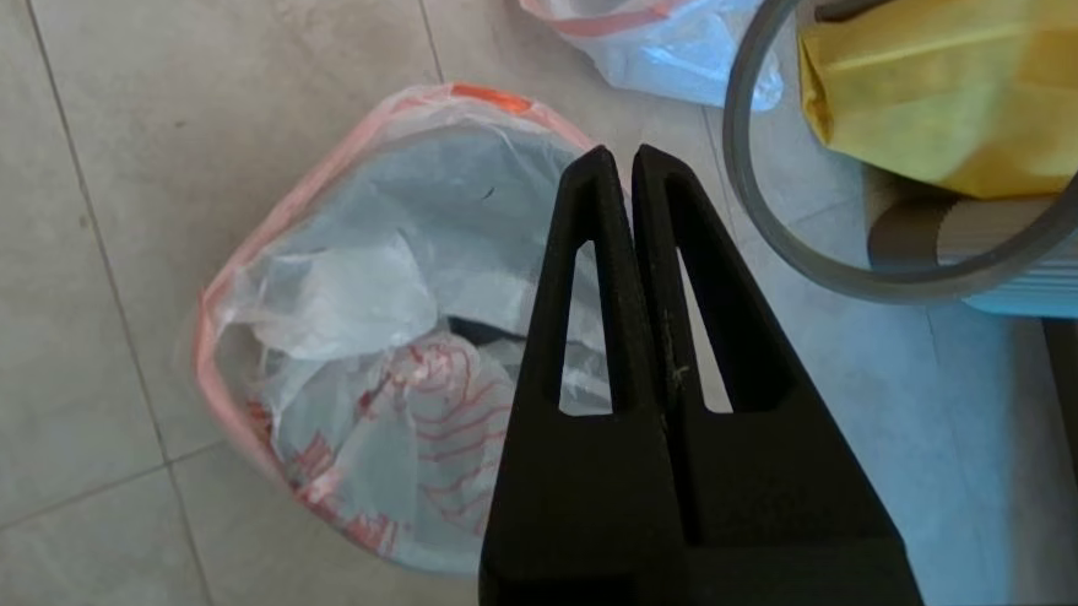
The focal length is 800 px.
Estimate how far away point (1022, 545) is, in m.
1.13
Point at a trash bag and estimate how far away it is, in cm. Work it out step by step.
Location: (377, 287)
Edges: (316, 513), (432, 87)
Apparent size = √((432 − 316)² + (513 − 87)²) = 442 px
Physical size ≈ 23.2 cm
Depth = focal length × physical size ÷ apparent size = 800 × 23.2 ÷ 442 = 42.0 cm
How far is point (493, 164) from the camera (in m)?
0.46
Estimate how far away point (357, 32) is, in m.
0.71
